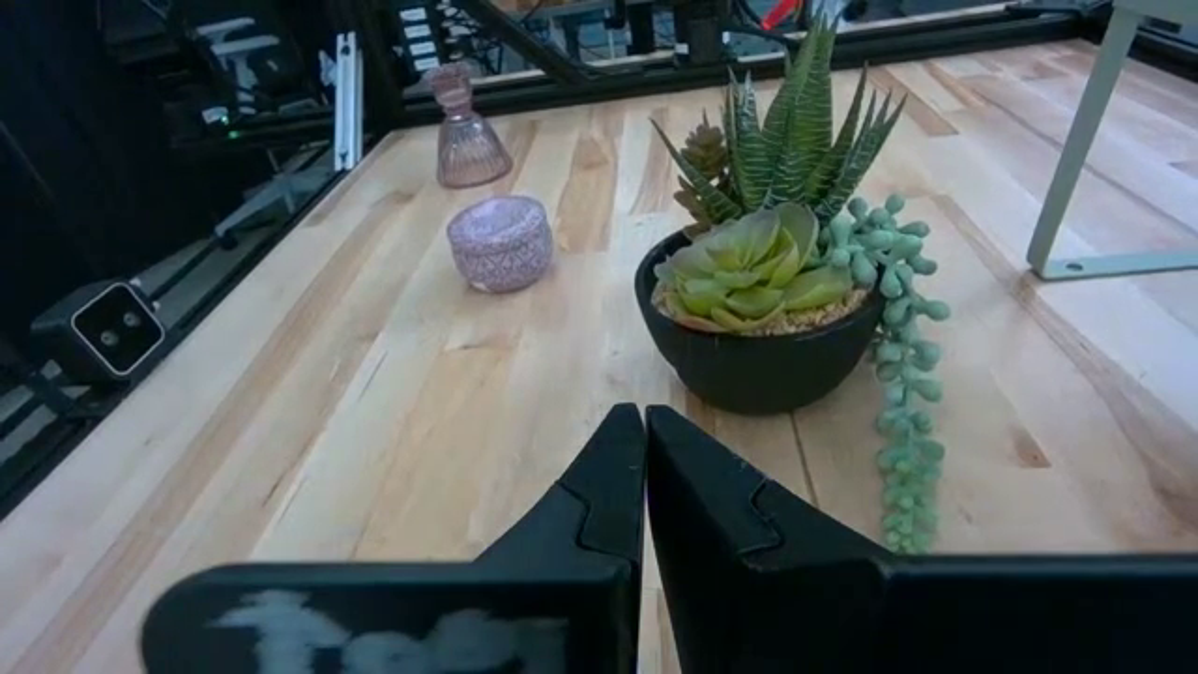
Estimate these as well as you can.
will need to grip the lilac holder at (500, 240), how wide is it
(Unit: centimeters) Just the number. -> 5.9
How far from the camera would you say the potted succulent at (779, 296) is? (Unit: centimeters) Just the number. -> 21.7
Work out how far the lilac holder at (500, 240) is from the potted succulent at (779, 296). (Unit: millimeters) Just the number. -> 184
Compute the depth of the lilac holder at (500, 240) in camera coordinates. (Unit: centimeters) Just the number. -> 35.0
